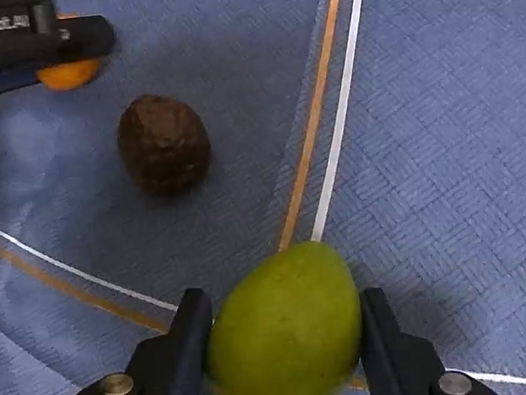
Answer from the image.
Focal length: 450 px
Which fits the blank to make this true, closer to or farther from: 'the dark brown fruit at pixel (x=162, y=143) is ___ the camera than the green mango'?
Farther from
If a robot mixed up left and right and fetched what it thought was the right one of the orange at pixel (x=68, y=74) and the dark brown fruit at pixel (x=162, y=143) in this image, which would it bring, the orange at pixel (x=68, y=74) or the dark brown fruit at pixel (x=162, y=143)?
The orange
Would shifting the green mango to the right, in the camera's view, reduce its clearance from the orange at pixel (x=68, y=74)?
No
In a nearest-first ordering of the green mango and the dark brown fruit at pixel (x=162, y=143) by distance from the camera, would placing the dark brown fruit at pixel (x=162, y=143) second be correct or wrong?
Correct
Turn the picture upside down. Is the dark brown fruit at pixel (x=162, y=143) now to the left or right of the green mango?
Right
